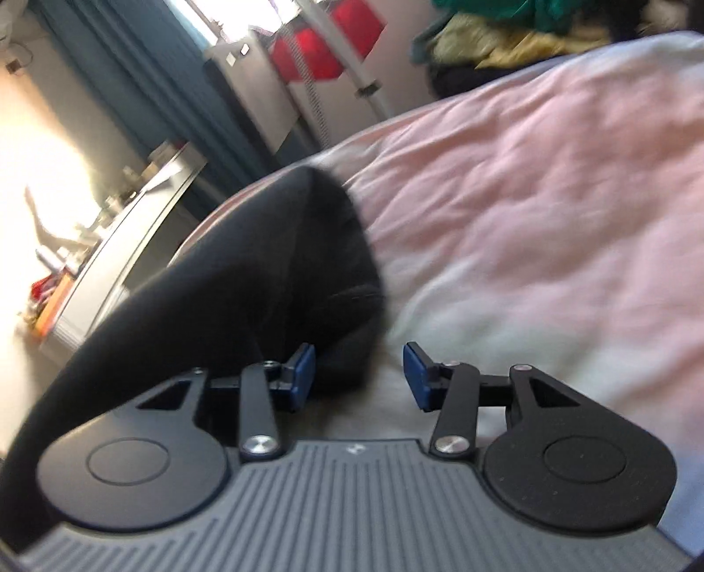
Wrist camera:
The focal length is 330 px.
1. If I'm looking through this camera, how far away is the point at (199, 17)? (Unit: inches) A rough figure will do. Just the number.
43
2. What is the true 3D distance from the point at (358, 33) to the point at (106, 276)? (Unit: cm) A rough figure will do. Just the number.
121
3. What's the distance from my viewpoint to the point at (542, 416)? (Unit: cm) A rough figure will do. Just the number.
6
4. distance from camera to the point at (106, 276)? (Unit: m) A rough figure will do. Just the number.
0.96
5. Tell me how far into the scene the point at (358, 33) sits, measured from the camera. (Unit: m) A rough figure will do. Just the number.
0.81
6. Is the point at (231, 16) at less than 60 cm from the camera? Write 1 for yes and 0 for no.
0
